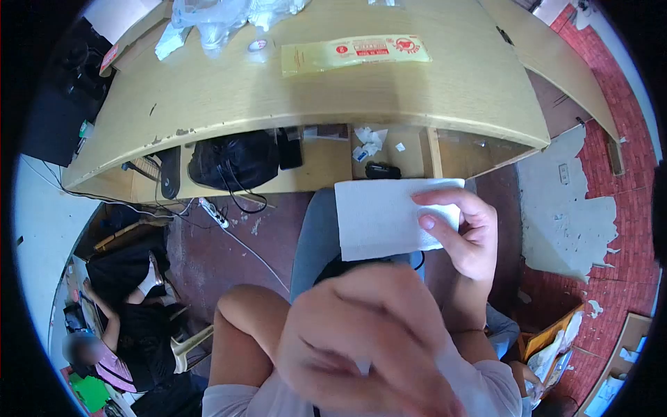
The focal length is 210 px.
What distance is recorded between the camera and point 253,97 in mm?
218

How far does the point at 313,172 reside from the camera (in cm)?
70.3

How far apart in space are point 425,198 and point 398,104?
0.119 m

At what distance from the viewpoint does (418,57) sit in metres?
0.215

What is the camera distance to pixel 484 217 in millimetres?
174

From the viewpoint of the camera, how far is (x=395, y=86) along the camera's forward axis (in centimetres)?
21.7

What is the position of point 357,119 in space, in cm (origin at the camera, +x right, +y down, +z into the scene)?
(1.7, -11.1, 23.4)

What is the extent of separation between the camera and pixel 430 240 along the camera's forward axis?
0.198 metres

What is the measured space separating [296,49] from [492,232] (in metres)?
0.318

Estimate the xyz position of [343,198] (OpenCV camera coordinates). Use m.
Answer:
(0.000, -0.014, 0.197)

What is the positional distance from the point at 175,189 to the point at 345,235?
0.850m

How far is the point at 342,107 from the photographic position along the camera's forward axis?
0.223 m

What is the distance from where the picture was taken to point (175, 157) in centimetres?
67.1

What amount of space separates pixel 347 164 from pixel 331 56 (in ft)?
1.581

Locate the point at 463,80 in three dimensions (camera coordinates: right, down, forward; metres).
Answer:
(0.168, -0.184, 0.218)

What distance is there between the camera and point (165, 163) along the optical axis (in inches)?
25.98
